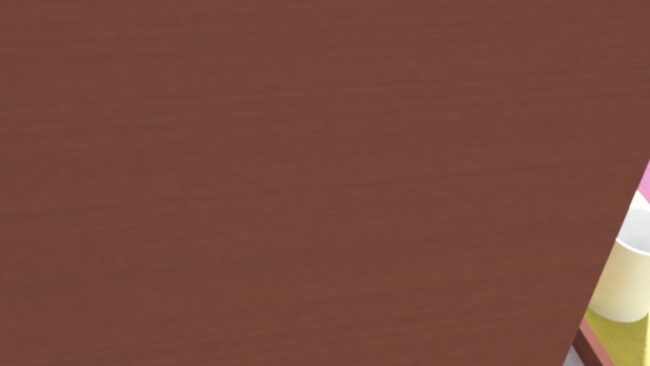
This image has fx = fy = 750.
(1) closer one? the spot at column 220, row 319 / the mug located at column 632, row 268
Solution: the spot at column 220, row 319
(2) I need to know which of the spot at column 547, row 49 and the spot at column 57, row 53 is farther from the camera.
Solution: the spot at column 547, row 49
(3) What's the z-distance of the spot at column 59, row 138 from the camera? A rough figure will do.
Solution: 10in
(4) Can you tell me whether the spot at column 401, row 34 or the spot at column 317, row 248 is closer to the camera?
Solution: the spot at column 401, row 34
(5) How much distance separates the camera from the spot at column 281, row 100? A rough figure will do.
Solution: 11in
